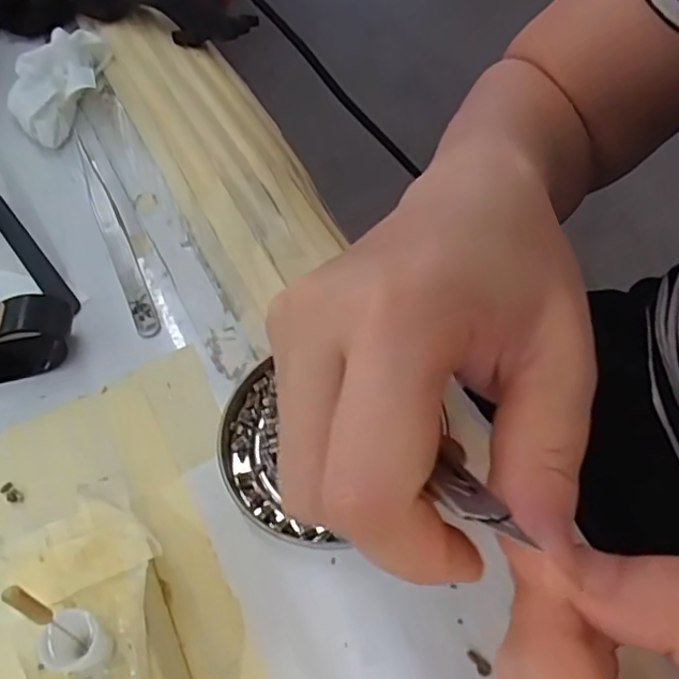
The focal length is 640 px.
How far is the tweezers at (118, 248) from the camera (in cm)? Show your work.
Opposite edges: (78, 134), (151, 338)
Real size across the line of sight ~ 9.9 cm
Apparent size = sqrt((151 - 78)**2 + (338 - 134)**2) = 217 px
Distance from the camera = focal length * real size / apparent size = 640 * 9.9 / 217 = 29.2 cm
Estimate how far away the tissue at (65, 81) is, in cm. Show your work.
Opposite edges: (93, 30), (30, 138)
Real size across the line of sight ~ 6.7 cm
Apparent size = sqrt((93 - 30)**2 + (138 - 30)**2) = 125 px
Distance from the camera = focal length * real size / apparent size = 640 * 6.7 / 125 = 34.3 cm
